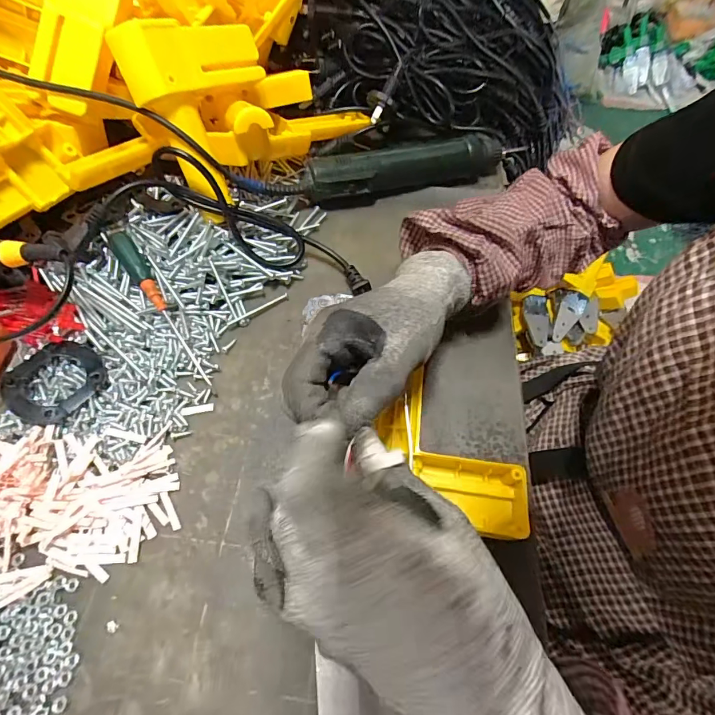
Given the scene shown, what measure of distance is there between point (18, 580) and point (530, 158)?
648mm

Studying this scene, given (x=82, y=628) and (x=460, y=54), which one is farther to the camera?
(x=460, y=54)

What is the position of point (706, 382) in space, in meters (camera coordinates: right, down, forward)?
(0.194, 0.013, 0.234)

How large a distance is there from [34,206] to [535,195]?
40.0 cm

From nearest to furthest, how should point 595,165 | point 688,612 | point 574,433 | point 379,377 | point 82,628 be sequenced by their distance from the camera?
point 379,377
point 82,628
point 688,612
point 595,165
point 574,433

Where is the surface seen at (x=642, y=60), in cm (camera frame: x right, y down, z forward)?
(133.3, -138.9, 187.4)

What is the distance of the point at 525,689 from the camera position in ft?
0.527

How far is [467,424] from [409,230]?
0.158 m

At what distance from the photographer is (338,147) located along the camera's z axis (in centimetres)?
41.4

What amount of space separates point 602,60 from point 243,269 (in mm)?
2367

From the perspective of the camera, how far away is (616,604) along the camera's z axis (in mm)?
364

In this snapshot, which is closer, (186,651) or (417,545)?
(417,545)

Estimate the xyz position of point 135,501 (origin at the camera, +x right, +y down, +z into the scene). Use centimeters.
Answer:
(-14.0, 9.0, 26.7)

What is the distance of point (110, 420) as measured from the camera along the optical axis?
0.291m

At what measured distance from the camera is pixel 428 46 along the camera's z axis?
0.420 meters

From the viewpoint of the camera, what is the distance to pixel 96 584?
0.250 metres

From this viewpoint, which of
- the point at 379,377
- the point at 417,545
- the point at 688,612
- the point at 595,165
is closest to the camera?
the point at 417,545

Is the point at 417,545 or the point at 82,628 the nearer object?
the point at 417,545

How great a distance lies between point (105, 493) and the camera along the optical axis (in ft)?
0.869

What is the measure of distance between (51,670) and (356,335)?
9.48 inches

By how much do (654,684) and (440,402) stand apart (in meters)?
0.297

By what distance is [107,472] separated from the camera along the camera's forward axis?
27.3cm

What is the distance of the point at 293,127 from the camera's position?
0.416 meters
